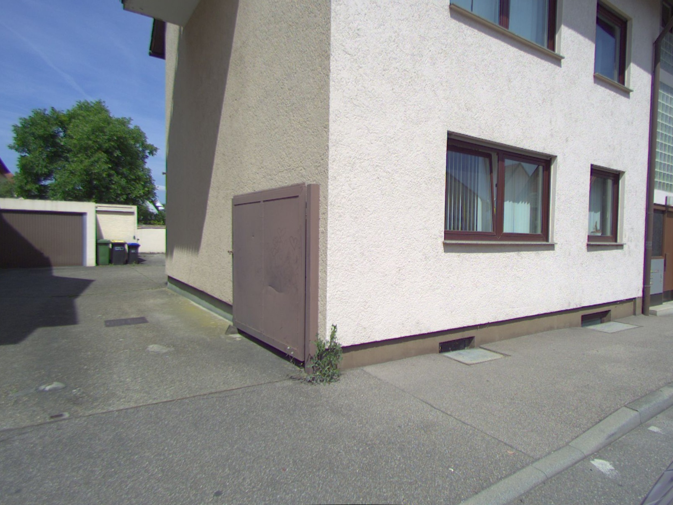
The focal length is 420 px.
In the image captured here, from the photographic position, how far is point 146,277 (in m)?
13.9

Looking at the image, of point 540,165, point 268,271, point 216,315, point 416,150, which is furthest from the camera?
point 216,315

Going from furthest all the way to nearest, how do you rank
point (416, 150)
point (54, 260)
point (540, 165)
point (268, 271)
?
point (54, 260), point (540, 165), point (268, 271), point (416, 150)

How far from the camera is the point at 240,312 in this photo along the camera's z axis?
602 centimetres

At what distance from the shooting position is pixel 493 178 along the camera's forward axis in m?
6.12

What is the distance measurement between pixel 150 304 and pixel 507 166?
722 centimetres

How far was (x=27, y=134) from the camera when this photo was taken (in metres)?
33.7

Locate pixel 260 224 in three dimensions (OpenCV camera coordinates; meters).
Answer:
(-0.96, -0.34, 5.39)

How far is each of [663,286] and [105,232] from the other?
20229 mm

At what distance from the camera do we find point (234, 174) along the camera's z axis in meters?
6.66

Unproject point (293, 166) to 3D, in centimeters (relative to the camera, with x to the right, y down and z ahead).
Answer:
(-49, -96, 486)

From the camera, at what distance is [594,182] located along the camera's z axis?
7.69 metres

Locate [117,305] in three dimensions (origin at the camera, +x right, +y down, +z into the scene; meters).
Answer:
(-4.43, 1.03, 8.70)

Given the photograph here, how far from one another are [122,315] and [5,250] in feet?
41.0

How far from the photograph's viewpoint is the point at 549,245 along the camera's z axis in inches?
248

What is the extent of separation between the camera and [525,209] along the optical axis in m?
6.56

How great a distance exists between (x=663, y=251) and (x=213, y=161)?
9467 millimetres

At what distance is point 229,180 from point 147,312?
294cm

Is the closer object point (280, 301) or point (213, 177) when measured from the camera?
point (280, 301)

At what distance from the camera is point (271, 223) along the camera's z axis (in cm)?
508

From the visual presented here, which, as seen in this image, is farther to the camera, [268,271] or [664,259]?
[664,259]

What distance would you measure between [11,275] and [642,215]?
1763 centimetres

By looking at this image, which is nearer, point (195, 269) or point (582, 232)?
point (582, 232)
